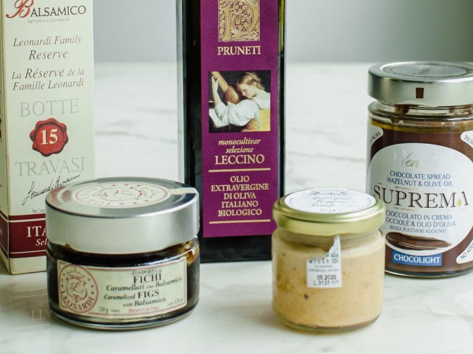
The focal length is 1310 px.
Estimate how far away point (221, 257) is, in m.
0.732
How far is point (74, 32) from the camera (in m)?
0.694
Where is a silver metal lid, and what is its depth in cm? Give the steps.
Position in the image: (121, 215)
Edges: (46, 217), (198, 212)
Apparent span = √((198 − 46)² + (217 − 212)²) = 152 px
Physical span ≈ 7.2 cm
Distance from the camera = focal length × physical span ÷ apparent span = 1310 × 7.2 ÷ 152 = 62.1 cm
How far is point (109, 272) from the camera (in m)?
0.613
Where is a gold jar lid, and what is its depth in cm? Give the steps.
Position in the image: (329, 212)
Edges: (272, 212), (384, 212)
Apparent span = 384 − 272 = 112 px
Physical span ≈ 5.3 cm
Distance from the camera = focal length × physical span ÷ apparent span = 1310 × 5.3 ÷ 112 = 62.0 cm
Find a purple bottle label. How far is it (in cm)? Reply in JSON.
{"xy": [239, 104], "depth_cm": 71.9}
